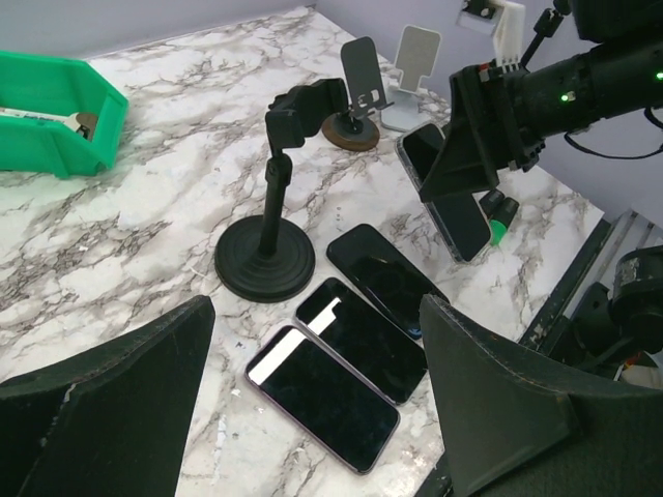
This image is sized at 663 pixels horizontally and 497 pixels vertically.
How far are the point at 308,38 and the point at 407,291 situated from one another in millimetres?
565

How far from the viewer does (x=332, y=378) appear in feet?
1.290

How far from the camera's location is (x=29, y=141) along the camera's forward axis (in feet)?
1.375

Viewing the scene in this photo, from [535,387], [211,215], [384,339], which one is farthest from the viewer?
[211,215]

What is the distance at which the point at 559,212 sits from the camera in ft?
2.093

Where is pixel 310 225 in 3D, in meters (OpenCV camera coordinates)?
(-0.031, -0.035, 0.509)

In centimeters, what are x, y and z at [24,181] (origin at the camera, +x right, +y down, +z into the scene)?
(-34.9, -8.1, 45.1)

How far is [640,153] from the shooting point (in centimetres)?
62.3

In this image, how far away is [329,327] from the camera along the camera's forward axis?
423 mm

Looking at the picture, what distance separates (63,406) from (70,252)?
16.41 inches

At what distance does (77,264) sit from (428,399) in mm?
383

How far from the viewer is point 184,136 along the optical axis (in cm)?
54.9

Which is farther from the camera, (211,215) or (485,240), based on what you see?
(211,215)

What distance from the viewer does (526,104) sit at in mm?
330

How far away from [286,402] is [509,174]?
0.518 meters

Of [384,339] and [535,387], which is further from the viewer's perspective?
[384,339]

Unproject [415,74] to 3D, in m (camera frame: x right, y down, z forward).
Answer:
(0.130, -0.288, 0.648)

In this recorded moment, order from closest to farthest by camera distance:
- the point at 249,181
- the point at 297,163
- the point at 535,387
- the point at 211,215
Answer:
the point at 535,387 → the point at 211,215 → the point at 249,181 → the point at 297,163

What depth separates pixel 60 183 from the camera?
0.460 meters

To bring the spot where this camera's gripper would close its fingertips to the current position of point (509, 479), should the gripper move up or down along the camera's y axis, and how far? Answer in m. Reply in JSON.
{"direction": "down", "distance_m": 0.024}

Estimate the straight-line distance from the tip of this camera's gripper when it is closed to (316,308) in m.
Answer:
0.286

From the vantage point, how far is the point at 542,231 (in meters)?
0.603

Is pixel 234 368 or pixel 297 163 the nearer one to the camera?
pixel 234 368

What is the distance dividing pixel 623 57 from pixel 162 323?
0.348 meters

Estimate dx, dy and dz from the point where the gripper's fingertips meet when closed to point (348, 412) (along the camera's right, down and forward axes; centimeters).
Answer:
(1.9, 13.0, 23.0)

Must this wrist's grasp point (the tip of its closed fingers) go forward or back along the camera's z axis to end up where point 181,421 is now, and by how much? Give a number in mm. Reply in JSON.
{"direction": "back", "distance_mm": 31}

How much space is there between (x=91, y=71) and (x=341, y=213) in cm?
34.4
